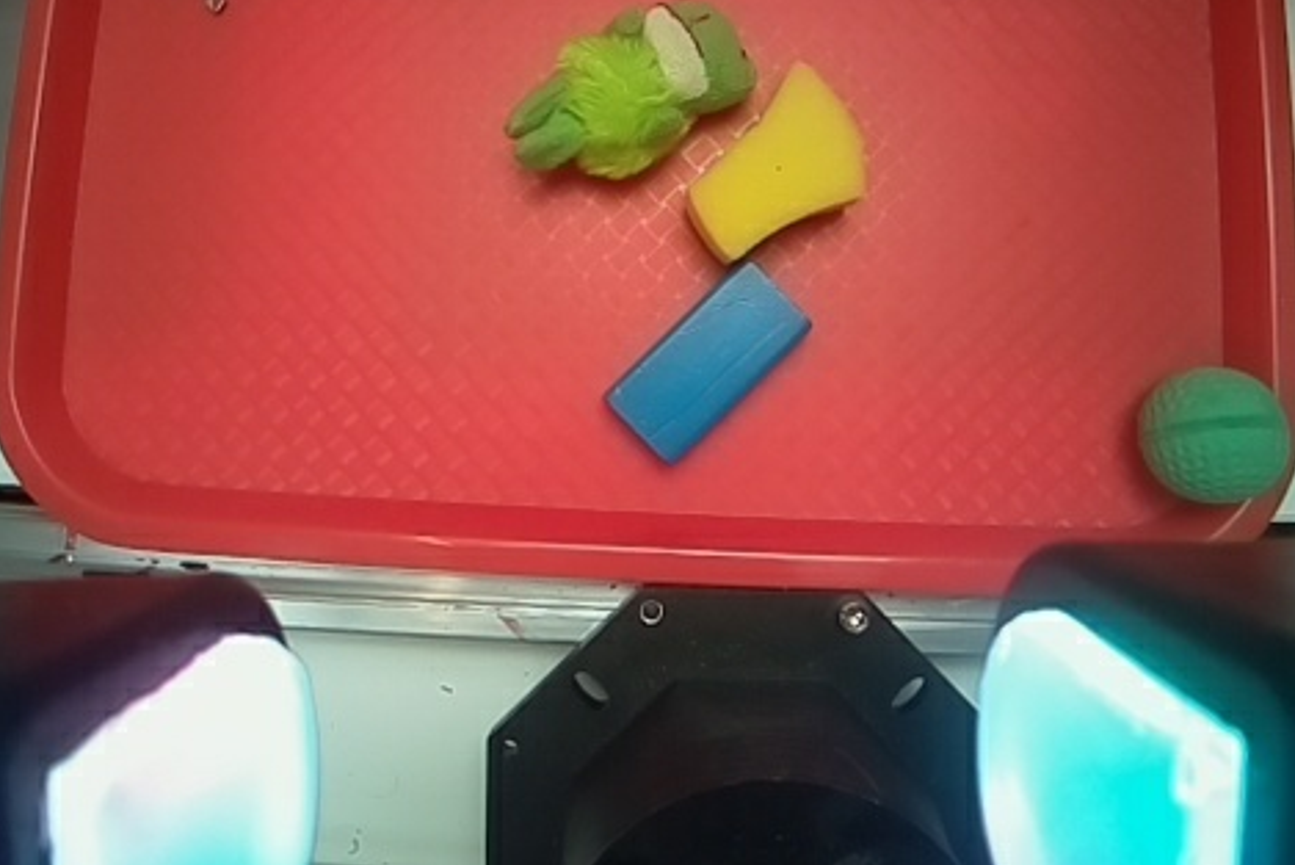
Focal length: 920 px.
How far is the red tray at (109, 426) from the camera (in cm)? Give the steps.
Physical size ~ 41.7 cm
Edge pixels: (18, 94), (1288, 144)
Size in the image = sqrt((1288 - 18)**2 + (144 - 94)**2) = 1271 px
Depth = focal length * physical size / size in the image = 920 * 41.7 / 1271 = 30.2 cm
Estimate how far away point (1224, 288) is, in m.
0.29
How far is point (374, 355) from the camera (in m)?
0.30
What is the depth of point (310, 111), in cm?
30.5
